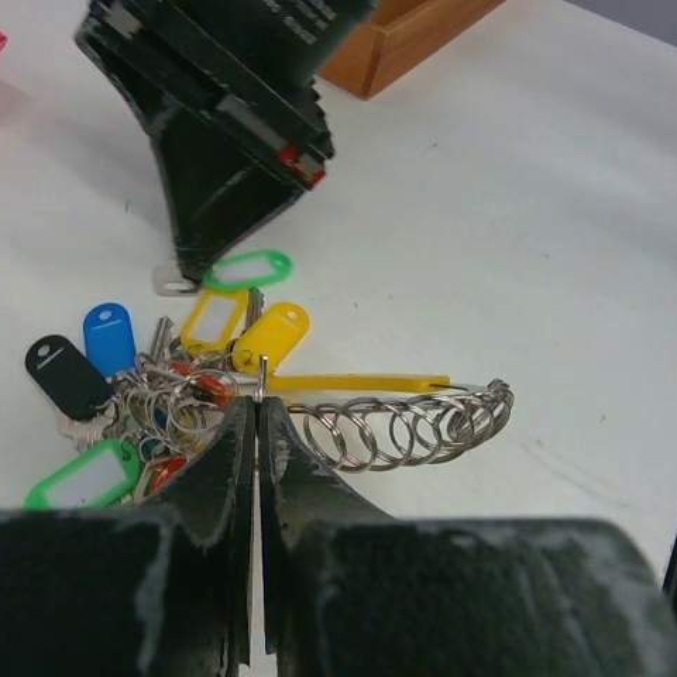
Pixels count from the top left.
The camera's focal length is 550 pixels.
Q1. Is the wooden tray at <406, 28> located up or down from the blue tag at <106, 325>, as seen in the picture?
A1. up

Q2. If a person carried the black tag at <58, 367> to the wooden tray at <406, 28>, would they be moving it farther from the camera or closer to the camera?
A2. farther

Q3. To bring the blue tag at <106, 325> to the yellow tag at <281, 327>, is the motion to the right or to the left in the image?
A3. right

